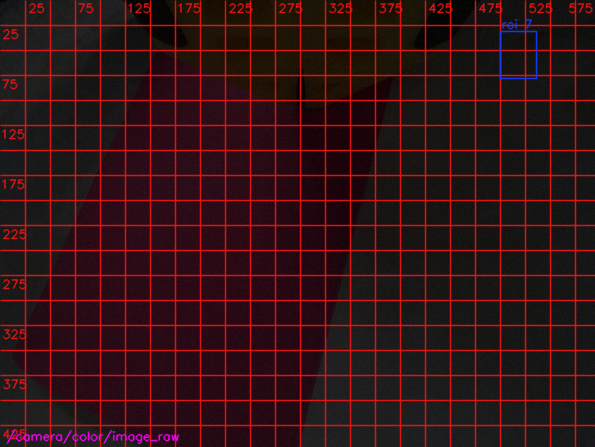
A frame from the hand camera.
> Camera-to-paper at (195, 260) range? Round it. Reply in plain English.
That's 9 centimetres.
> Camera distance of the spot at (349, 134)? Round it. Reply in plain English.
Its depth is about 8 centimetres.
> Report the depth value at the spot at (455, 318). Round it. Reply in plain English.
6 centimetres from the camera.
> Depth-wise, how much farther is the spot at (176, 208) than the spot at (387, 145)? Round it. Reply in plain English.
Depth difference is 3 centimetres.
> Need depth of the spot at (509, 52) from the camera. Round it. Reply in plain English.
7 centimetres or so.
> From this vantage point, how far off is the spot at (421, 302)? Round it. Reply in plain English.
6 centimetres from the camera.
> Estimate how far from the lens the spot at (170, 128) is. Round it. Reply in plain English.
Its depth is about 12 centimetres.
